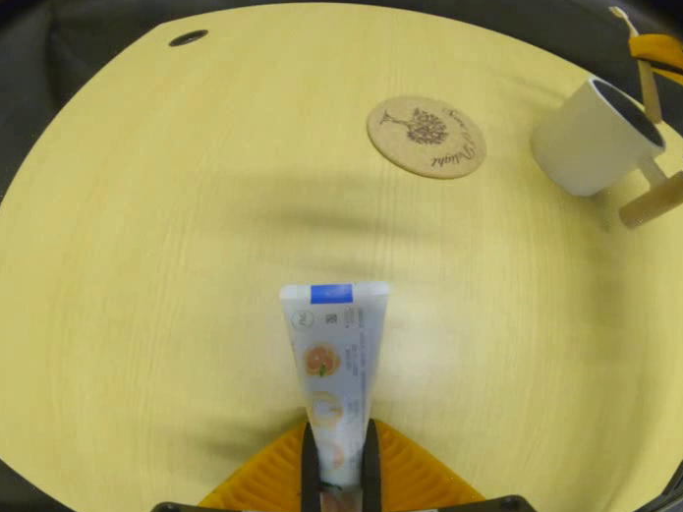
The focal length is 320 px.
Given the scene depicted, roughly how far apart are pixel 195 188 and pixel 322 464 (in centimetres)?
20.4

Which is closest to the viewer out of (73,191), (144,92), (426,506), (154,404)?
(426,506)

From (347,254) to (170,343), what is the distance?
123 millimetres

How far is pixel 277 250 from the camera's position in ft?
0.61

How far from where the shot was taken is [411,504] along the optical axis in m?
0.07

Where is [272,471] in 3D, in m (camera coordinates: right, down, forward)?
(-0.025, 0.089, 0.088)

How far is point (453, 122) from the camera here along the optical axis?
0.742 feet

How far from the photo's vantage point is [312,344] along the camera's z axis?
3.92 inches

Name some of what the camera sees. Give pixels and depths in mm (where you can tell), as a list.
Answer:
- round cork coaster [426,137]: 217 mm
- toothbrush [645,83]
- pale wood counter [142,259]: 179 mm
- white cup [592,137]

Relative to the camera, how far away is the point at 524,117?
24.4 cm

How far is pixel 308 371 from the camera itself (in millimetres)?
101

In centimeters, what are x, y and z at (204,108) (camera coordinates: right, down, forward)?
(-11.5, -15.1, 22.9)

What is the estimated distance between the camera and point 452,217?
19.8 centimetres

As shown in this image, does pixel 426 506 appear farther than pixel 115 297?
No

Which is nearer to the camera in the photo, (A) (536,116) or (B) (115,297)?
(B) (115,297)

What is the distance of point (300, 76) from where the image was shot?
9.64 inches

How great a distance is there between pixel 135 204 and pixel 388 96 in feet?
0.73

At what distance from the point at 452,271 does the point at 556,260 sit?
0.09m
